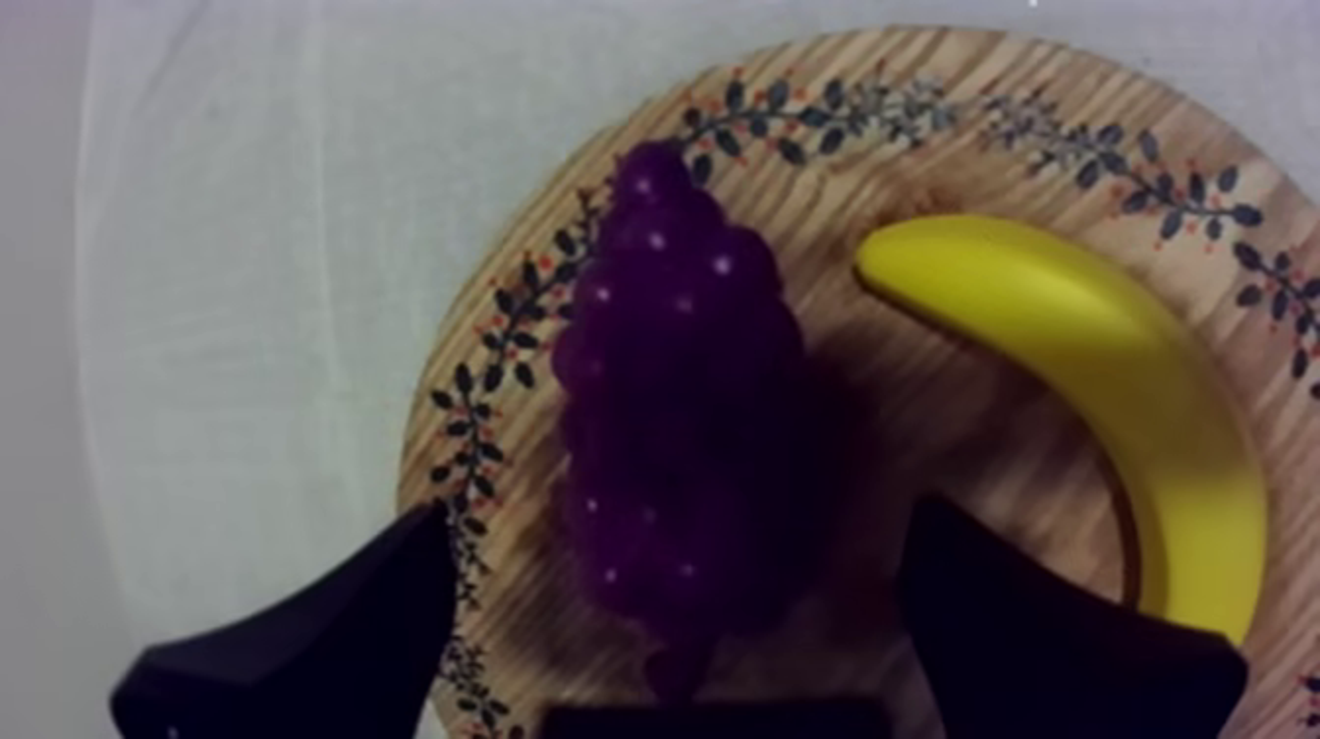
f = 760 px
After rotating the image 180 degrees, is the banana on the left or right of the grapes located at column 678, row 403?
Left.

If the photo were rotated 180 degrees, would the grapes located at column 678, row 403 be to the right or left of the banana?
Right.

